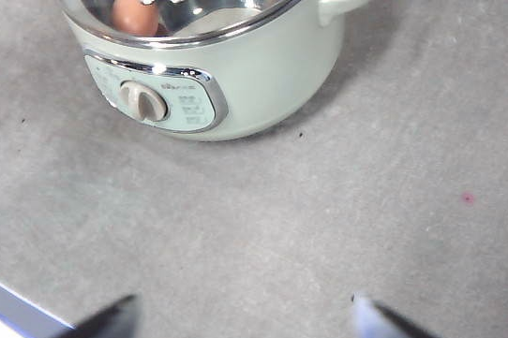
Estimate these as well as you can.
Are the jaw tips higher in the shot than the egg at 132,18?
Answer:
No
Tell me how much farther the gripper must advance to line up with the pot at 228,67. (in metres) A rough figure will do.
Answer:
Approximately 0.22 m
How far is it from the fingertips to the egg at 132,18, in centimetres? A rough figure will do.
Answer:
Approximately 35 cm
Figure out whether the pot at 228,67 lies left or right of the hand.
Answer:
Left
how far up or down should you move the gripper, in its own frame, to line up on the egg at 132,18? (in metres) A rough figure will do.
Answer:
Up by 0.11 m
